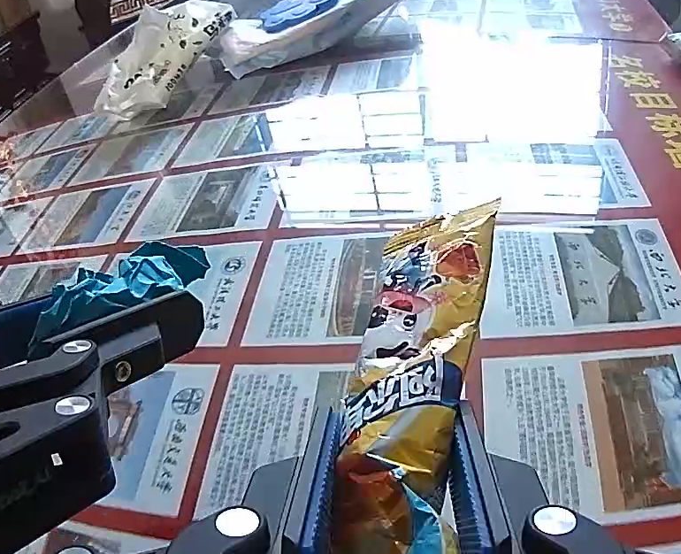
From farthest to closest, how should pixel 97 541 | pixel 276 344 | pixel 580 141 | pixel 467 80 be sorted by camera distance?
pixel 467 80 > pixel 580 141 > pixel 276 344 > pixel 97 541

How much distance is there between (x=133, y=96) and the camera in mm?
433

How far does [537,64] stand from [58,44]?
2.139 metres

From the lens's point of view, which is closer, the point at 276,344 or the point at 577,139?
the point at 276,344

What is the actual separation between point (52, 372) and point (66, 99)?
2.045 ft

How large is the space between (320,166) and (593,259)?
0.175 m

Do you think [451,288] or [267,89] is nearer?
[451,288]

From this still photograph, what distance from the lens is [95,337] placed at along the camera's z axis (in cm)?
12.3

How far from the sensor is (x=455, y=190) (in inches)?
11.31

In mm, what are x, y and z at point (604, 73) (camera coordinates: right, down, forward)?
(204, -162, 369)

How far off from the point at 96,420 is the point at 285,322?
158mm

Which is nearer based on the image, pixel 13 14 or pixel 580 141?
pixel 580 141

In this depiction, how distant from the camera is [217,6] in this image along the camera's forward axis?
0.475 m

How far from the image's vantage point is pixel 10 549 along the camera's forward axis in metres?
0.068

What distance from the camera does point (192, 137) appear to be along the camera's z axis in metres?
0.407

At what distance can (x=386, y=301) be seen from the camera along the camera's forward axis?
0.423ft

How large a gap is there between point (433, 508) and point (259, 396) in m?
0.130

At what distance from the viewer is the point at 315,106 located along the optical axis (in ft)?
1.314

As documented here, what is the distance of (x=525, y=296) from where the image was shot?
0.733ft

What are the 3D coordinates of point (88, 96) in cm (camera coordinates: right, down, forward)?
(-30.5, -21.4, 57.7)

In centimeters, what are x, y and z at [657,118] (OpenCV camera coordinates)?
(21.1, -10.9, 30.9)

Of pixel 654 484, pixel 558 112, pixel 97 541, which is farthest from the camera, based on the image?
pixel 558 112

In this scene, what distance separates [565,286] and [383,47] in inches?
13.39
